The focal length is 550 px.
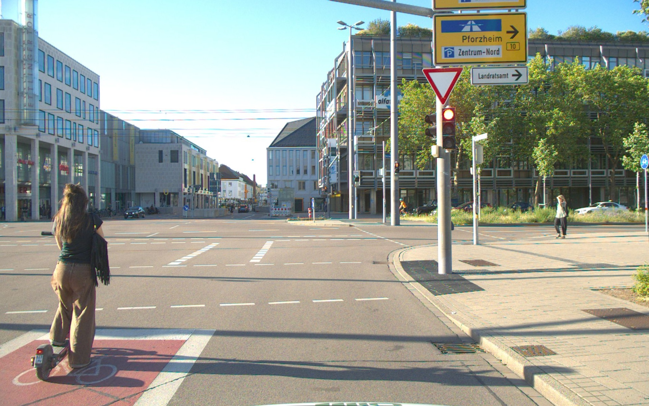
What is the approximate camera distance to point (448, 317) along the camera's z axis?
23.8ft

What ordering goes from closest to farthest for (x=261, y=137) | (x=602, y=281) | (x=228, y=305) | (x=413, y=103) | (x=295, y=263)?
1. (x=228, y=305)
2. (x=602, y=281)
3. (x=295, y=263)
4. (x=261, y=137)
5. (x=413, y=103)

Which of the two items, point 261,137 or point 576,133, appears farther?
point 576,133

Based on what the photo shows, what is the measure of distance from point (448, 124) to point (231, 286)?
51778mm

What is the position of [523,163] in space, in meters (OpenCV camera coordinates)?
(25.16, -4.44, 70.88)

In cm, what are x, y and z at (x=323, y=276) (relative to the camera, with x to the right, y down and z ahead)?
(-12, 148, 1111)

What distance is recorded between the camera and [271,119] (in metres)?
37.0

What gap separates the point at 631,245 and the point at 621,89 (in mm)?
49686

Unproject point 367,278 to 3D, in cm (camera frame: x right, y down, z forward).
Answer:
(74, 148, 1075)

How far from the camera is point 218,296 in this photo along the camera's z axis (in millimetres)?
8686

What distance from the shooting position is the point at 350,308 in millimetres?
7859

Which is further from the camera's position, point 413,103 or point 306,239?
point 413,103

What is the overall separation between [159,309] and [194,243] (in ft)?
39.1

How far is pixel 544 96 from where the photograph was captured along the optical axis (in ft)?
190

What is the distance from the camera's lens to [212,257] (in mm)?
14317

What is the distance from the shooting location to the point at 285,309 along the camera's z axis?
25.2ft

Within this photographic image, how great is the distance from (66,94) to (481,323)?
7836cm

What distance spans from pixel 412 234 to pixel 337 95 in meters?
45.6

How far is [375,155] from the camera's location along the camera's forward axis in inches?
2592

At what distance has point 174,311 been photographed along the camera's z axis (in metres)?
7.53

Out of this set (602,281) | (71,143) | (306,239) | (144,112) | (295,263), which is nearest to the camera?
(602,281)

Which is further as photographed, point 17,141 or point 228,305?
point 17,141

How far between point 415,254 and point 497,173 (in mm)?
56218
